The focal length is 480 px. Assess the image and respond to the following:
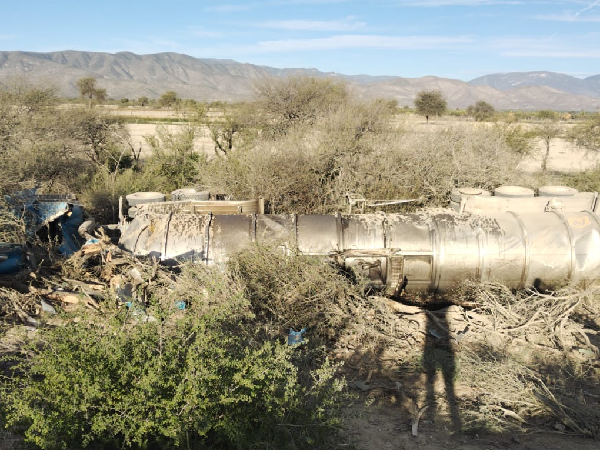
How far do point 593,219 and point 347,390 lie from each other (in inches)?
209

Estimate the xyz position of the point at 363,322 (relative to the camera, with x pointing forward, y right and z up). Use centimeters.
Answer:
(668, 88, -135)

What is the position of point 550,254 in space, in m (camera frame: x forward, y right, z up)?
(7.61, 3.95, -0.46)

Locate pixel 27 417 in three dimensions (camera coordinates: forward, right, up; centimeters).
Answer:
(358, -200, -142)

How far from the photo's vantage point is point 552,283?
25.2 feet

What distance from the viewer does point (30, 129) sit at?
1591 cm

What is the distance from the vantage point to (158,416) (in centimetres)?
350

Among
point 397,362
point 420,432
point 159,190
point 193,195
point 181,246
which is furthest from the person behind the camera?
point 159,190

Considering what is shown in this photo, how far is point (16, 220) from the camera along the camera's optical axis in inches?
335

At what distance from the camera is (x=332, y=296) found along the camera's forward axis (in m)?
6.66

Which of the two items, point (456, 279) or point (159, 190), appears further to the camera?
point (159, 190)

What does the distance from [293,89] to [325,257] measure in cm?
1437

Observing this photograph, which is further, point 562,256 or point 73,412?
point 562,256

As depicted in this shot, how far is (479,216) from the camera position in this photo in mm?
7944

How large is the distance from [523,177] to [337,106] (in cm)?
783

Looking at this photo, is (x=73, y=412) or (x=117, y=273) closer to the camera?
(x=73, y=412)

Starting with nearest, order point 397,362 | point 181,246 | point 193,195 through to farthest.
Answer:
point 397,362 → point 181,246 → point 193,195

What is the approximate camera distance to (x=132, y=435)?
3.57 metres

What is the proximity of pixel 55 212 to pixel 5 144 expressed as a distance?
6.70 metres

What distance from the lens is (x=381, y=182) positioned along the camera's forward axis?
420 inches

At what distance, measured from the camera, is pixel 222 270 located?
21.6 feet

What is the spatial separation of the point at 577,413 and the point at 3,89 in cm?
2047

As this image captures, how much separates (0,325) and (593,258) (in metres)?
8.63
